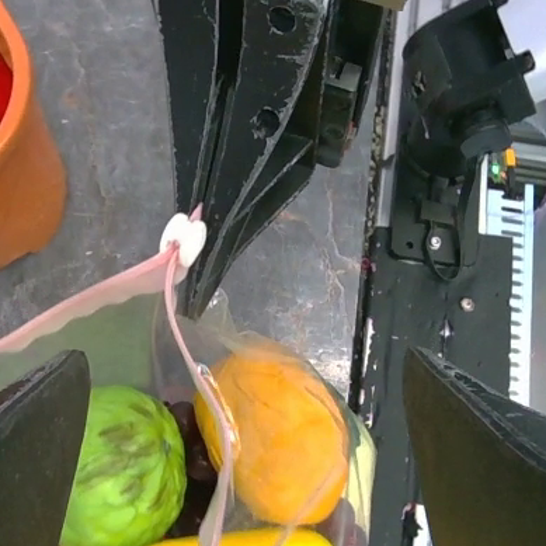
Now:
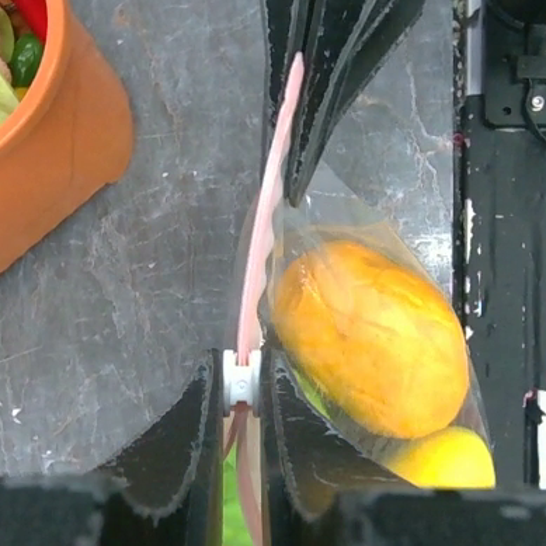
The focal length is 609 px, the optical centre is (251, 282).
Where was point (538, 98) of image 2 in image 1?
[436, 239]
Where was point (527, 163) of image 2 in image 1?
[422, 293]
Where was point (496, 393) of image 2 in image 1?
[379, 504]
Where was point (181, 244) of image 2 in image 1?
hidden
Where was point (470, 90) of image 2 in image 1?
[380, 222]
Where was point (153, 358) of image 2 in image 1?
hidden
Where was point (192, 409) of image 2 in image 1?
on the gripper
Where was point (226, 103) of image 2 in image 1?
[159, 195]
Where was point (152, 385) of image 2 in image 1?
hidden
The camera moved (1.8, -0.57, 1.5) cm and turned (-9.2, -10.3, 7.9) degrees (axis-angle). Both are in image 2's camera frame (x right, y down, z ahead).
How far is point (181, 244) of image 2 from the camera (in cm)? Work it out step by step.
In image 1: hidden, so can't triangulate
Depth ≈ 46.8 cm
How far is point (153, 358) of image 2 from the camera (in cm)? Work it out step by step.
In image 1: hidden, so can't triangulate
Depth ≈ 46.2 cm
